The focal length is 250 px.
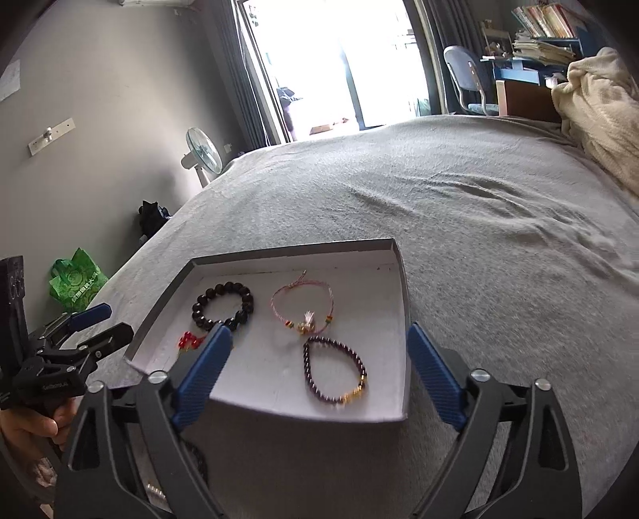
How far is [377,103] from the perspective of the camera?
6.930ft

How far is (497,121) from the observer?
0.60 metres

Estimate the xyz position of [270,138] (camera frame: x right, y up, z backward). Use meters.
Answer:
(-0.477, 1.287, -2.299)

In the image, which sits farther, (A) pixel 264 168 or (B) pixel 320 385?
(A) pixel 264 168

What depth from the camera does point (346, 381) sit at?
7.21 inches

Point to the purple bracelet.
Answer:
(316, 383)

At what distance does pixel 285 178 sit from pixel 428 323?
522mm

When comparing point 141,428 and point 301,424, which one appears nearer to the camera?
point 141,428

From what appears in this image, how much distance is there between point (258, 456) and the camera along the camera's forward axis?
142 millimetres

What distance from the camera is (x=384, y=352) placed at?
19.4 cm

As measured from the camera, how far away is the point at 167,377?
67 mm

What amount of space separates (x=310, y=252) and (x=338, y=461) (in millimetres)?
222

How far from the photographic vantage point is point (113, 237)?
1123 millimetres

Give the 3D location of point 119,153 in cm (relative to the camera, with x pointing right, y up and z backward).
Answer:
(-127.5, 70.5, -108.5)

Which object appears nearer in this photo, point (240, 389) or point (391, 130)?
point (240, 389)

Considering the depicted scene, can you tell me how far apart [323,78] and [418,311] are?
111.15 inches

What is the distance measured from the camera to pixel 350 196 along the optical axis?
1.439ft

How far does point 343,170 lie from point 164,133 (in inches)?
65.89

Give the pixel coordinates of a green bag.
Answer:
[76,288]
